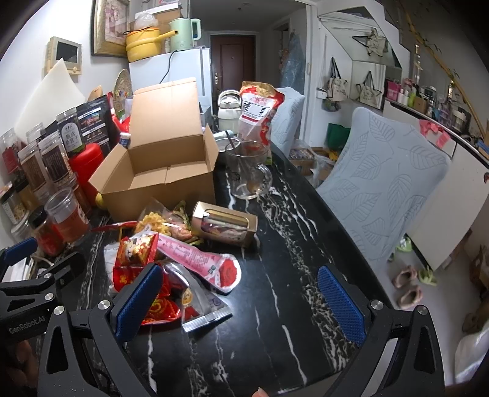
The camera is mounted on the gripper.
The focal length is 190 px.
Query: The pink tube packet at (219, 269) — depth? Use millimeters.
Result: About 271 millimeters
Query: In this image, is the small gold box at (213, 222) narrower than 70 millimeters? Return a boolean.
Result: True
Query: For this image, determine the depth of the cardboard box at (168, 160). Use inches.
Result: About 20.7 inches
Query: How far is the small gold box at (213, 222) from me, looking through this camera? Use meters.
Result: About 0.291 meters
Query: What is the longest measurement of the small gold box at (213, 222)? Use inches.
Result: About 3.9 inches
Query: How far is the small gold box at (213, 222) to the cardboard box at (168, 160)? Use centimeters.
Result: About 33.7 centimeters
